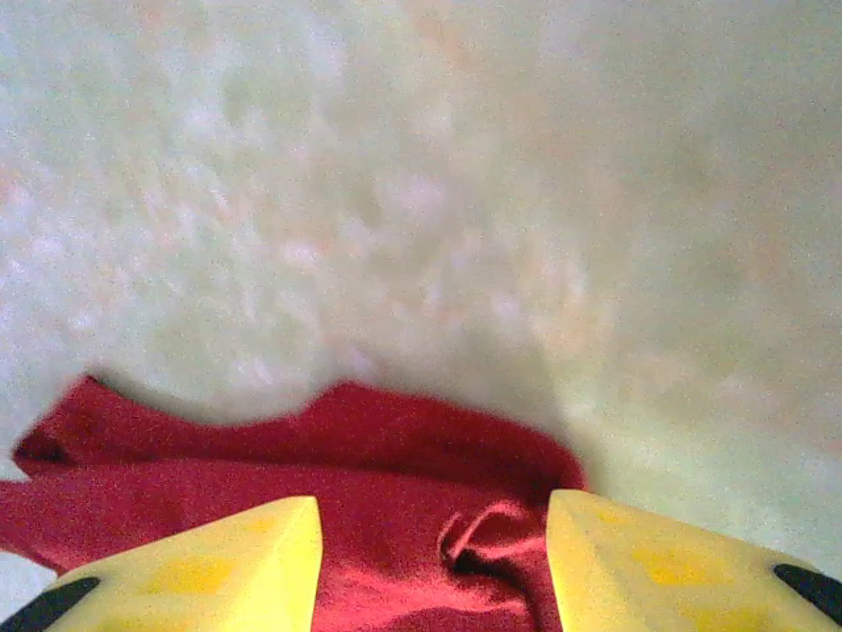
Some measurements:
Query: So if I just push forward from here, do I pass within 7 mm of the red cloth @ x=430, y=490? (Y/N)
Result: N
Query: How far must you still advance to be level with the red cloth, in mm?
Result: 26
